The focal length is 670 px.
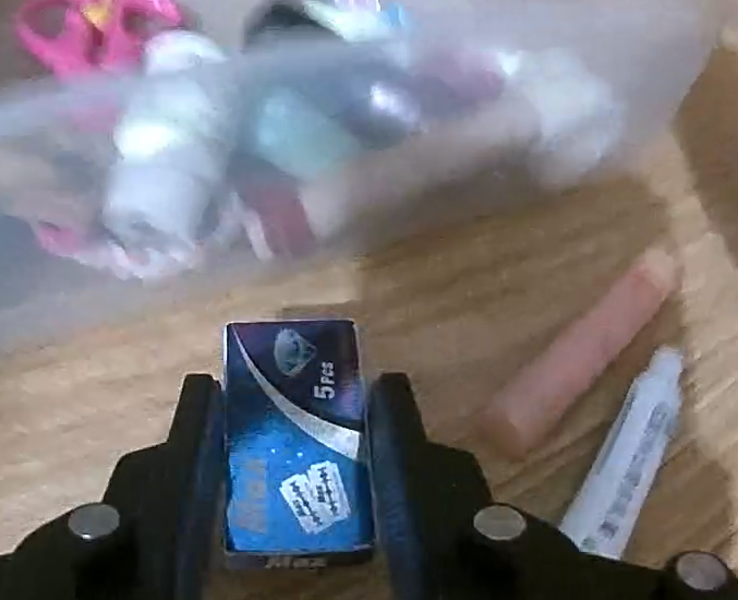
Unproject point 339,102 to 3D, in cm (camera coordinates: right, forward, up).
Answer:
(-0.5, 12.7, 3.9)

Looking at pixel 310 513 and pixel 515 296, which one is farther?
pixel 515 296

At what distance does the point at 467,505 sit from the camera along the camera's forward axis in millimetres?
89

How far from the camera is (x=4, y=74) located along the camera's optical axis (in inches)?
7.87

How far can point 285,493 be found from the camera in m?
0.119

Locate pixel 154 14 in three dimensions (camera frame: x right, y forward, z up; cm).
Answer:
(-7.8, 22.2, 10.5)

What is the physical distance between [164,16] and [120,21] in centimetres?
1.9

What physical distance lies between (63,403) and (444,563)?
103 mm

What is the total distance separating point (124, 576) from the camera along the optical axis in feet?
0.238

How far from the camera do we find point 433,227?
19.4cm

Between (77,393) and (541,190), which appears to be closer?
(77,393)

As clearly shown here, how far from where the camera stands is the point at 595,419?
0.553 ft

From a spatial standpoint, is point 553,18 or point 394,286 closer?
point 553,18

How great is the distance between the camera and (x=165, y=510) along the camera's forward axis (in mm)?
85

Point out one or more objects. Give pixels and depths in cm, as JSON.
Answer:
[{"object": "small blue blade box", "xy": [295, 440], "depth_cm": 12.4}]

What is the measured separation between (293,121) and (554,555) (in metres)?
0.090

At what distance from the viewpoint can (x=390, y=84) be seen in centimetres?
12.9

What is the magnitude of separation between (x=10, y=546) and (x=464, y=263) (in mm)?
139
